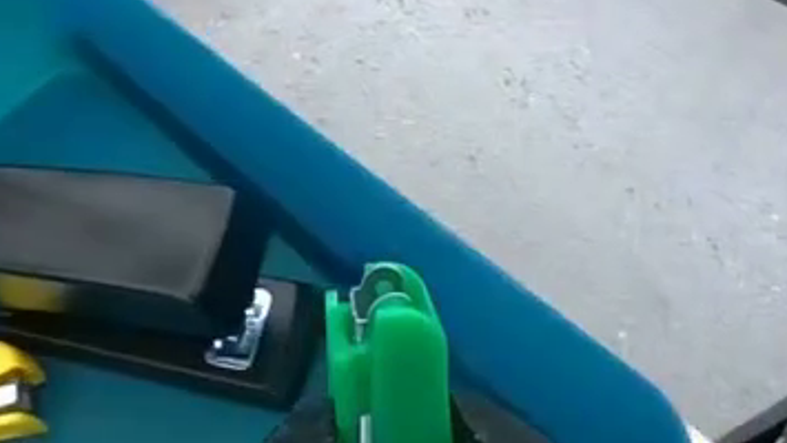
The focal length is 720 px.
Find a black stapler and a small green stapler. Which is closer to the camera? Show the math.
Black stapler: pixel (32, 260), depth ~ 16.1 cm
Small green stapler: pixel (389, 393), depth ~ 8.7 cm
Depths: 8.7 < 16.1
Closer to the camera: small green stapler
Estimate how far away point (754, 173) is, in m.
1.10
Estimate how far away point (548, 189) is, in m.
1.13
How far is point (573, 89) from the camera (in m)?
1.20
